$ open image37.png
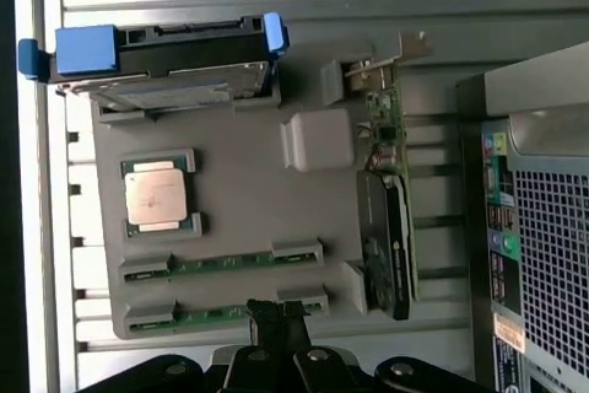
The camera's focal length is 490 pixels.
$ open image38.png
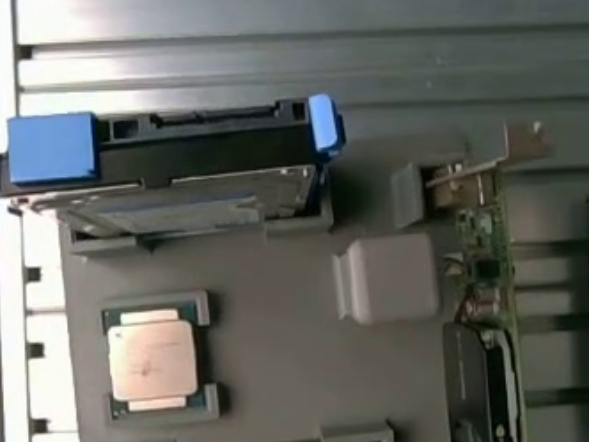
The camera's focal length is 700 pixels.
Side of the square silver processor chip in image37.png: left.
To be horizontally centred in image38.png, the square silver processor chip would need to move right.
